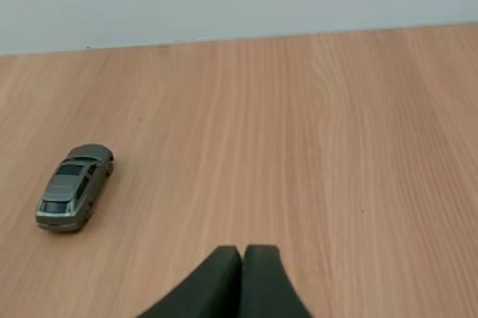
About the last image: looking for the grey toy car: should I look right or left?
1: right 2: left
2: left
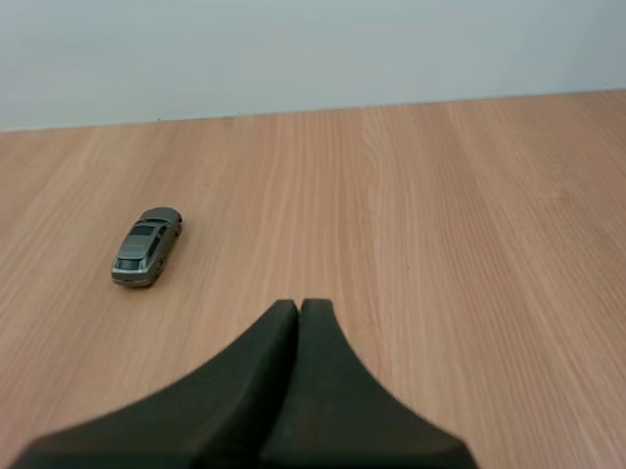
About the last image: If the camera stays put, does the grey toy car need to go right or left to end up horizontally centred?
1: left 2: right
2: right
